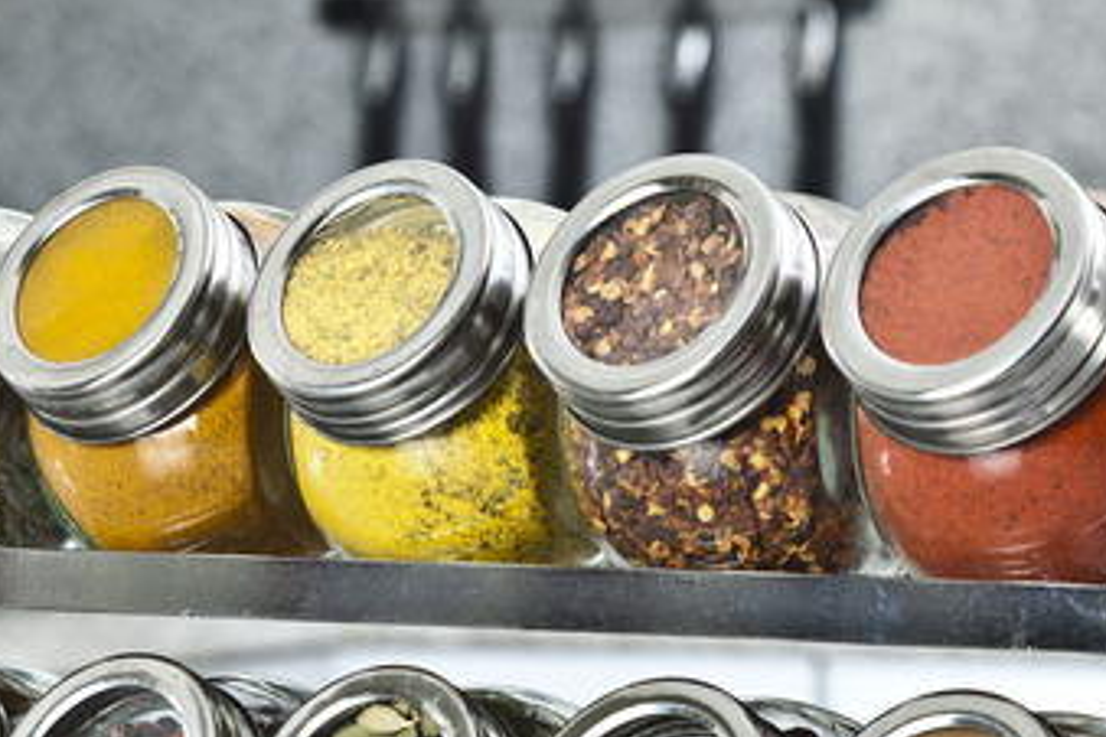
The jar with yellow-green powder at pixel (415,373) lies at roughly 75.9 centimetres from the camera.
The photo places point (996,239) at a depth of 73.0 centimetres.
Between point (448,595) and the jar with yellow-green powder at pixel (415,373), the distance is 3.7 centimetres.
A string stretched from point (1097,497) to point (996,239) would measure 4.4 centimetres.
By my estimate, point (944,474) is 73.0 centimetres from the camera.
